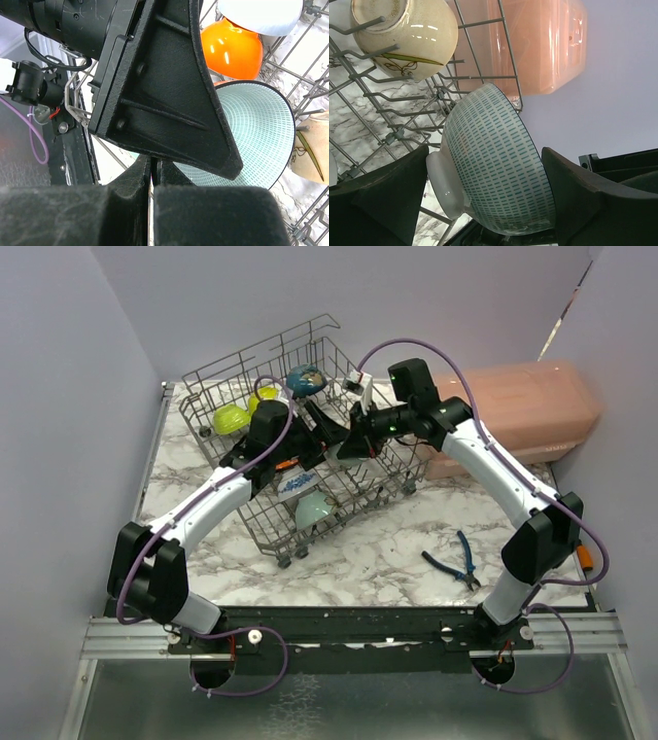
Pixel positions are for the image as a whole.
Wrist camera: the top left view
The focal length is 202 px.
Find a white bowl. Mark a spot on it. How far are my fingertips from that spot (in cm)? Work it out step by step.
Where the fingertips would meet: pixel (158, 150), depth ≈ 14.9 cm
White bowl: pixel (260, 14), depth ≈ 26.1 cm
Ahead = object depth - fingertip depth = 26.1 - 14.9 = 11.2 cm
Right of the fingertips ≈ 12.8 cm
Down from the fingertips ≈ -16.3 cm
Total distance = sqrt(ahead^2 + right^2 + down^2) = sqrt(11.2^2 + 12.8^2 + (-16.3)^2) = 23.6 cm
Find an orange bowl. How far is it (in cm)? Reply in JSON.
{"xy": [231, 49], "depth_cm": 27.6}
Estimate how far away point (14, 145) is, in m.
0.571
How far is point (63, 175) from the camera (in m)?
0.492
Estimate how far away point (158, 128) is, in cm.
10.8
